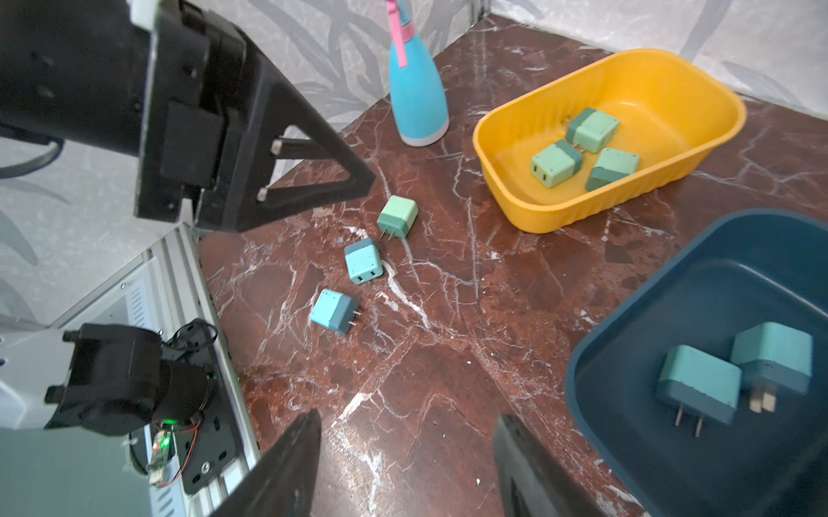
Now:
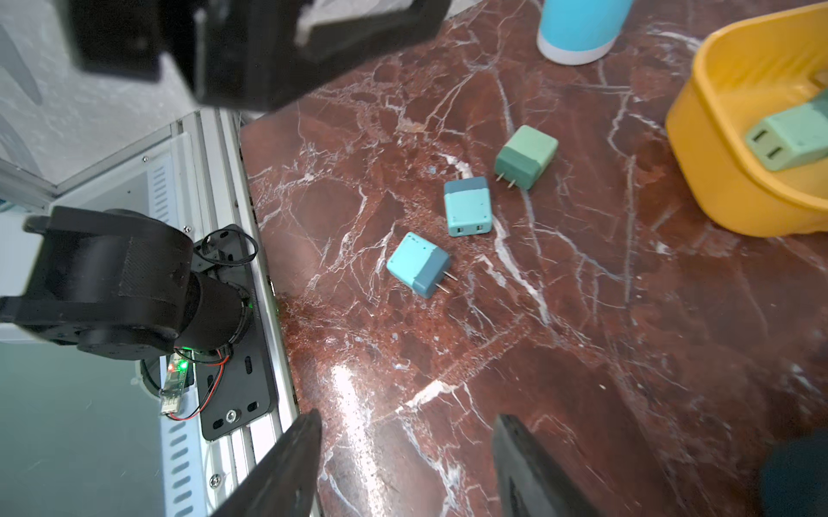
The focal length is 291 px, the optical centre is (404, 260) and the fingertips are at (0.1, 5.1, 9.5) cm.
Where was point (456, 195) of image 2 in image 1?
[353, 254]
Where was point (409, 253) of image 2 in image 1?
[323, 304]
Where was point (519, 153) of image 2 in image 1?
[390, 215]
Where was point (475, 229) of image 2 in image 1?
[371, 275]
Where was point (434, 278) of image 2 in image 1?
[343, 318]
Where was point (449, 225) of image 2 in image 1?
[351, 277]
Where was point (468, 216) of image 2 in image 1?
[361, 267]
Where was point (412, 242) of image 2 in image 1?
[325, 295]
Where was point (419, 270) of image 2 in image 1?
[331, 314]
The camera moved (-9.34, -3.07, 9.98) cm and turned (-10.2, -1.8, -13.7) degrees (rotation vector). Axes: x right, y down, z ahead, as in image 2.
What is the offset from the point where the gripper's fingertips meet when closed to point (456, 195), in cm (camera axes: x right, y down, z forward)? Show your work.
Same point in image 1: (353, 254)
Lens distortion: small
Corrected for the turn = (353, 254) rotated by (10.2, 1.8, 13.7) degrees = (370, 191)
Shift in x = 370 - 456 = -86 px
Pixels from centre = 370 - 404 = -34 px
Depth = (focal length · move right - pixels from centre · move ahead) / shift = (291 · (-9.34) - (-34) · 9.98) / (-86) = (-2717.94 - (-339.32)) / (-86) = -2378.62 / (-86) = 27.7 cm
Right of the camera ≈ 5.0 cm
Down from the camera ≈ -5.8 cm
Offset = (right, down, depth) - fingertips = (5.0, -5.8, 27.7) - (0.1, 5.1, 9.5) = (4.9, -10.9, 18.2) cm
Would closing now pinch that exact spot? no
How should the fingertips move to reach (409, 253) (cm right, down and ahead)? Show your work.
Same point in image 1: (323, 304)
Lens distortion: small
Corrected for the turn = (323, 304) rotated by (10.2, 1.8, 13.7) degrees = (331, 233)
Shift in x = 331 - 409 = -78 px
Pixels from centre = 331 - 404 = -73 px
Depth = (focal length · move right - pixels from centre · move ahead) / shift = (291 · (-9.34) - (-73) · 9.98) / (-78) = (-2717.94 - (-728.54)) / (-78) = -1989.4 / (-78) = 25.5 cm
Right of the camera = (x - centre x) · depth / focal length = (409 - 404) · 25.5 / 291 = 0.4 cm
Down from the camera = (y - centre y) · depth / focal length = (253 - 260) · 25.5 / 291 = -0.6 cm
Offset = (right, down, depth) - fingertips = (0.4, -0.6, 25.5) - (0.1, 5.1, 9.5) = (0.3, -5.7, 16.0) cm
Would closing now pinch that exact spot? no
